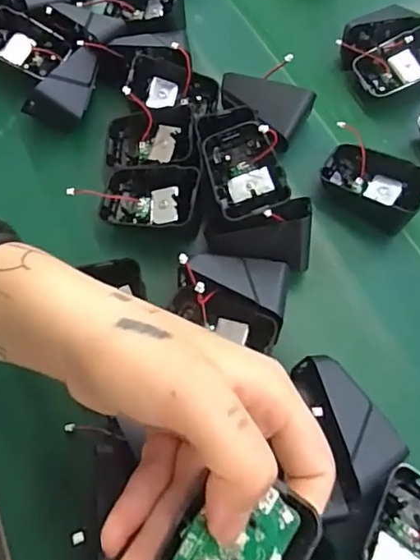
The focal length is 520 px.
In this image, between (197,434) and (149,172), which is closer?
(197,434)

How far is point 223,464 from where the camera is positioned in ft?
0.602

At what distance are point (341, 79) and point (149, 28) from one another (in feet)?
0.555

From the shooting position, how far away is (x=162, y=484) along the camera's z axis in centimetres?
23.6

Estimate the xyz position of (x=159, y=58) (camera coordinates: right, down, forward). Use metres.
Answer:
(-0.039, -0.172, 0.373)

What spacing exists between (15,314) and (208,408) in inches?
3.90

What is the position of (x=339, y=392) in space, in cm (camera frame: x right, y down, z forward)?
(6.8, 5.4, 29.9)

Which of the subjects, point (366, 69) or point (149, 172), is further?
point (366, 69)

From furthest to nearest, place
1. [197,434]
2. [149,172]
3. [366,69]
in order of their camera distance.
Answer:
[366,69] → [149,172] → [197,434]

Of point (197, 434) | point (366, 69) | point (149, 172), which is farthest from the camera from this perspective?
point (366, 69)

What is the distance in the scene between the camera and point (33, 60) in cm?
39.2

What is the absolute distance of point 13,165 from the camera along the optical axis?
0.394 meters

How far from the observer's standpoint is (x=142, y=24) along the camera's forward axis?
15.15 inches

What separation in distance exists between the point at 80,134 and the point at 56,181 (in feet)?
0.131

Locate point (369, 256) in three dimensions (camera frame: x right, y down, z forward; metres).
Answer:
(0.110, -0.021, 0.368)

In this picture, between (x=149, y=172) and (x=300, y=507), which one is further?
(x=149, y=172)

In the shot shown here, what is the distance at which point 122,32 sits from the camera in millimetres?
382

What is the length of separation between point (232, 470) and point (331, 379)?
13.2cm

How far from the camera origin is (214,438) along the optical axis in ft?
0.607

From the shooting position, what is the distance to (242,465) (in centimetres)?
18.2

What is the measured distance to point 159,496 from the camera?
0.233 meters

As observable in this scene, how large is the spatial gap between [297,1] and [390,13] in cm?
9.5
